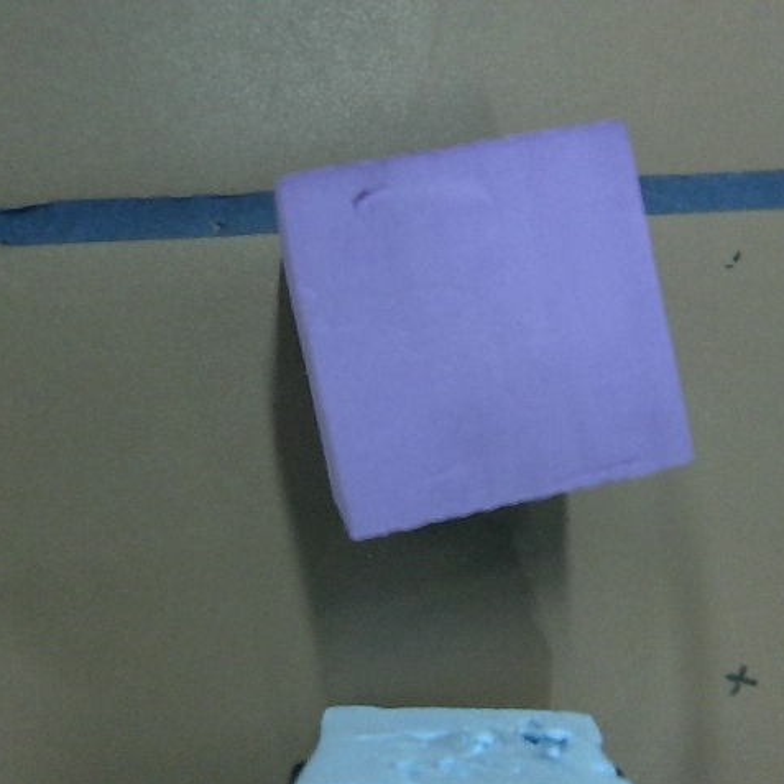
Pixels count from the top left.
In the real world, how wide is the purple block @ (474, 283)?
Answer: 6.0 cm
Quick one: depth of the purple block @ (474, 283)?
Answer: 12.4 cm
